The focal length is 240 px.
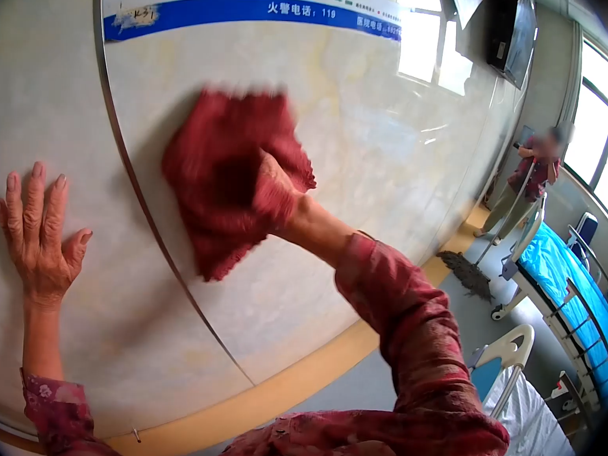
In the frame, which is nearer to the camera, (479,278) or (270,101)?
(270,101)

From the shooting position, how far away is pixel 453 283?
58.88 inches

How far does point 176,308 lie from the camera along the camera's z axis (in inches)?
12.68

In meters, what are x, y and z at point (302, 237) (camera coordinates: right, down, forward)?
(-0.001, 0.011, 0.276)

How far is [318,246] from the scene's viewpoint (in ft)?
0.92

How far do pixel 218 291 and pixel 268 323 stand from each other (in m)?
0.23

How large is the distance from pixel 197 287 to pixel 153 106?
0.856 feet

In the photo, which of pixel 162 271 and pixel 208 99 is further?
pixel 162 271

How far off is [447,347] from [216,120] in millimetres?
312

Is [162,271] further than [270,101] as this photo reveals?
Yes

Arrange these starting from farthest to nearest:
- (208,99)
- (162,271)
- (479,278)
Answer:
(479,278) > (162,271) > (208,99)

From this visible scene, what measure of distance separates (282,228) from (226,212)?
2.64 inches

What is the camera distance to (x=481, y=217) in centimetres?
215.3

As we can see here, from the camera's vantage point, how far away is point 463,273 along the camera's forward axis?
5.049 ft

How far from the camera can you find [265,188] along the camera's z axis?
23.7 centimetres

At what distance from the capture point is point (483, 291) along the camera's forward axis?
4.658ft

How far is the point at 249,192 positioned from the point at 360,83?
0.21 m

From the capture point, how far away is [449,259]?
63.81 inches

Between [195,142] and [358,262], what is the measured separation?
0.21 m

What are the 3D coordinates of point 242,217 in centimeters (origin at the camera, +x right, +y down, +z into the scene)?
(-6.4, -1.0, 24.6)

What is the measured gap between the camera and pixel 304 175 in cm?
31.5

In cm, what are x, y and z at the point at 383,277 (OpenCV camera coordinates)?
(9.3, 5.8, 26.9)

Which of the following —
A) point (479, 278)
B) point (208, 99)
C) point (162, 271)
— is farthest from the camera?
point (479, 278)
